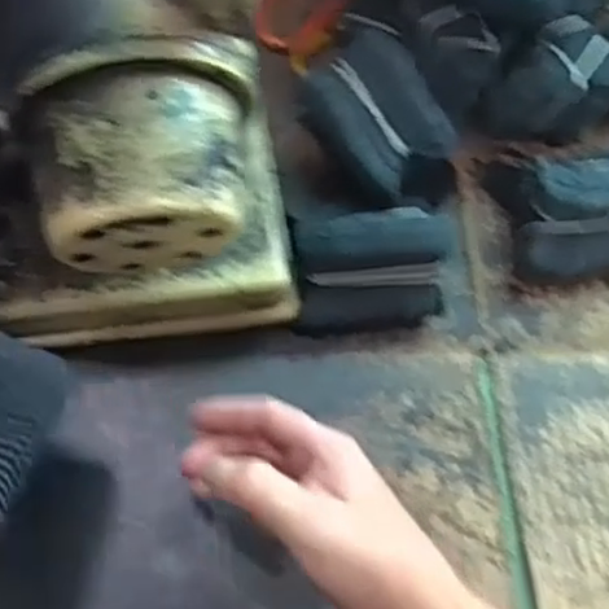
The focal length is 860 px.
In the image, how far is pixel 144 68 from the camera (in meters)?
0.370

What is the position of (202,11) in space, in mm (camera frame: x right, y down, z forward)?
(-45, -132, 374)

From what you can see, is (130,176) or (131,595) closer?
(130,176)

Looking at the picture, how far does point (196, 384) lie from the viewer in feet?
1.752

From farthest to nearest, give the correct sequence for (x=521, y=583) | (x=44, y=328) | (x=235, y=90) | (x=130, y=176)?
1. (x=521, y=583)
2. (x=44, y=328)
3. (x=235, y=90)
4. (x=130, y=176)

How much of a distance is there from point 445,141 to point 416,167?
5.1 centimetres

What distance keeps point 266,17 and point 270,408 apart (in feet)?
0.987

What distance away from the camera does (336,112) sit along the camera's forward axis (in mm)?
540

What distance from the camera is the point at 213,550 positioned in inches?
19.98

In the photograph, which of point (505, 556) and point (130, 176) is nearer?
point (130, 176)

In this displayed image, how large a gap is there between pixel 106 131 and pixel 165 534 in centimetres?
25.3

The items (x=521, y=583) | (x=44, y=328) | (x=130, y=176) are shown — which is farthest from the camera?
(x=521, y=583)

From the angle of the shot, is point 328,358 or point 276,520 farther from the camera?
point 328,358

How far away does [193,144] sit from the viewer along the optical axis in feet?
1.217

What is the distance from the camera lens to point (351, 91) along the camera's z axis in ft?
1.764

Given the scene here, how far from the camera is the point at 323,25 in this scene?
603 millimetres

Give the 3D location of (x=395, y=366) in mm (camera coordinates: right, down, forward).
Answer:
(54, 35, 555)

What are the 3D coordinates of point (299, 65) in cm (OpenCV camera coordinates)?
(-0.2, -16.9, 59.8)

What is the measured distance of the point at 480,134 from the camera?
59.5 cm

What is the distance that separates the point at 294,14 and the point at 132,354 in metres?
0.270

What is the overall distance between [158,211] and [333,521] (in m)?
0.159

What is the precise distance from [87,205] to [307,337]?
21.7 centimetres

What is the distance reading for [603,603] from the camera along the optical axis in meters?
0.517
